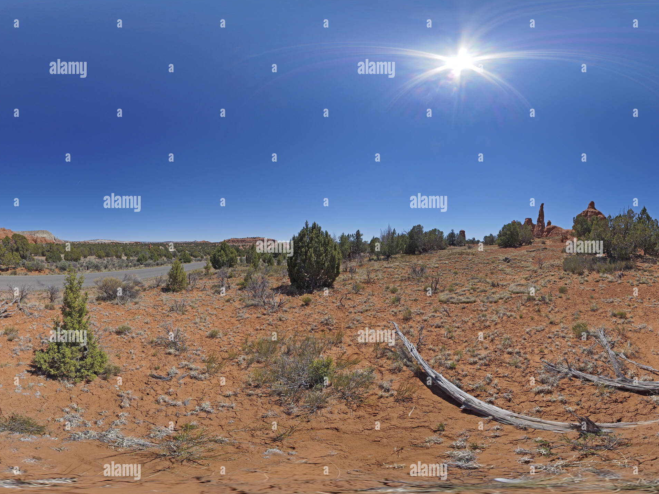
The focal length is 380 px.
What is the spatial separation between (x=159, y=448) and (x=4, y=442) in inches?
99.6

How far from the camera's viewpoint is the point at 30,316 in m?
12.5

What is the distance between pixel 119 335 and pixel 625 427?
12.7 m

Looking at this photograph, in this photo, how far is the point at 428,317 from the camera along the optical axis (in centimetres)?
1472

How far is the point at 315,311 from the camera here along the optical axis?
616 inches

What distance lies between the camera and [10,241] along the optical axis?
52.3m

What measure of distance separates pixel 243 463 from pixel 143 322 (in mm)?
9723

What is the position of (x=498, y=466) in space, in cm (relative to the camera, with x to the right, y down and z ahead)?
(225, 302, 556)

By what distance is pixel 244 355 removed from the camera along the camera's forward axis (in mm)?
10768

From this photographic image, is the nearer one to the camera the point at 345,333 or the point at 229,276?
the point at 345,333

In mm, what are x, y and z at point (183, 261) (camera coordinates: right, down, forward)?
(-21072, 2062, 50666)

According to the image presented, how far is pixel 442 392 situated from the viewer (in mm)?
8874

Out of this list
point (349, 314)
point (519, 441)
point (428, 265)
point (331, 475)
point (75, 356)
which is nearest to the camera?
point (331, 475)

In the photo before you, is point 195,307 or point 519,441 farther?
point 195,307

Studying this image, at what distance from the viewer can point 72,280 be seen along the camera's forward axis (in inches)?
344

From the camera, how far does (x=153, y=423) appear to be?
6.89m

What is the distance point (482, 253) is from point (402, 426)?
36.2 metres

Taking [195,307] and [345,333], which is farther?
[195,307]

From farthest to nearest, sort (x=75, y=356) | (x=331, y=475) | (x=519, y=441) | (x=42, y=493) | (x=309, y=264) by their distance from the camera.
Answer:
1. (x=309, y=264)
2. (x=75, y=356)
3. (x=519, y=441)
4. (x=331, y=475)
5. (x=42, y=493)

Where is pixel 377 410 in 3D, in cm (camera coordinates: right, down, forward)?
(90, 343, 805)

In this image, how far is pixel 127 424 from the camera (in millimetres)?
6750

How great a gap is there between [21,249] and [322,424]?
174ft

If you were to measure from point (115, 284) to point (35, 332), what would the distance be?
5940 millimetres
